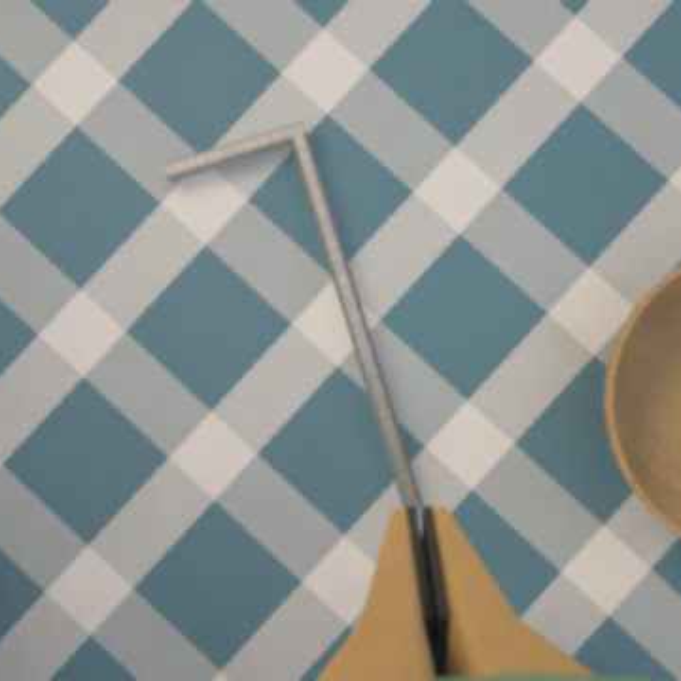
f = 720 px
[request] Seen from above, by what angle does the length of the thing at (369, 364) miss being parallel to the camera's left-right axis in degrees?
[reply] 73 degrees
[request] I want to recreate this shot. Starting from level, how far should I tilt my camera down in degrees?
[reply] 87 degrees
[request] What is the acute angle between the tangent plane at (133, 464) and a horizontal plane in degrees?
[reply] 0 degrees
